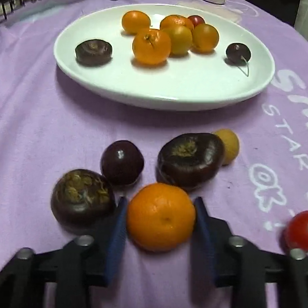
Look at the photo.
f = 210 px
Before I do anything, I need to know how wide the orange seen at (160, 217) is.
~3.7cm
